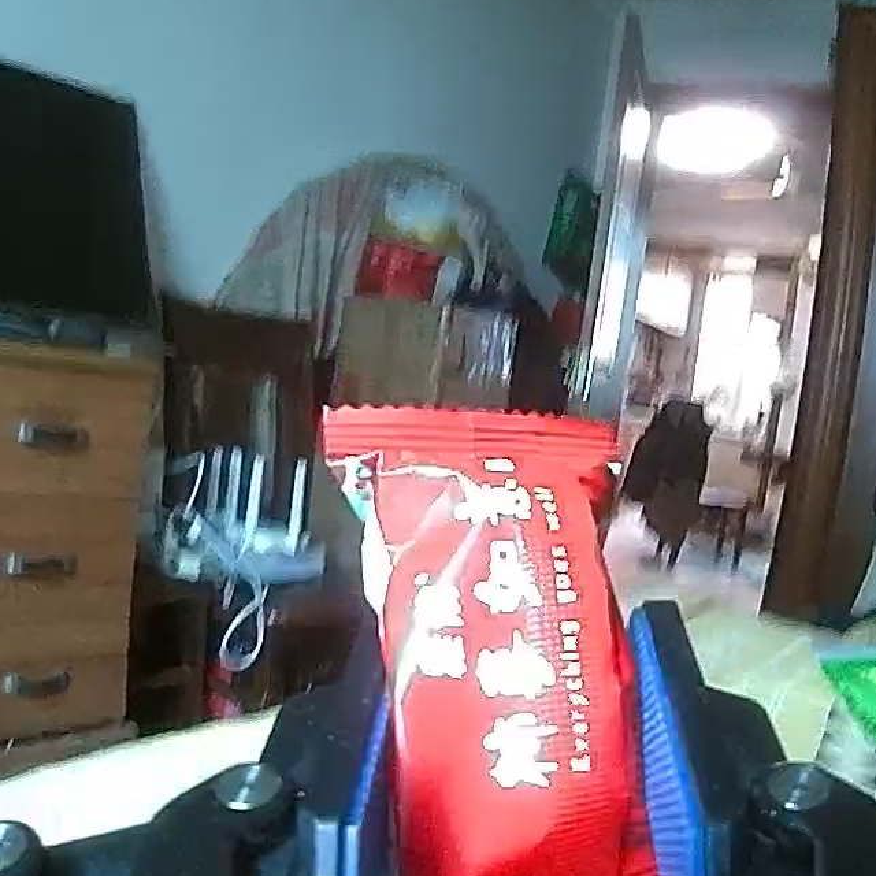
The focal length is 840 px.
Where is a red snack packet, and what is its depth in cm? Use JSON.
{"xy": [520, 806], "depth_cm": 8.7}
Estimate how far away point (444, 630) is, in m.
0.096
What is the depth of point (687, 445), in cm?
462.0
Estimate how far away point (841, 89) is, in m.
2.206
